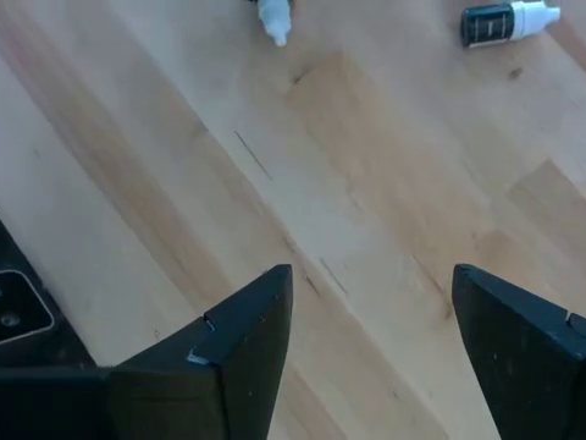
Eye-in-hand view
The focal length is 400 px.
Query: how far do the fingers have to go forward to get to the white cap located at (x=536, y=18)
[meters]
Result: roughly 0.13 m
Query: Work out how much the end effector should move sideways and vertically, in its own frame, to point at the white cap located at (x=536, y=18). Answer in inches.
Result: right: 3 in, then up: 3 in
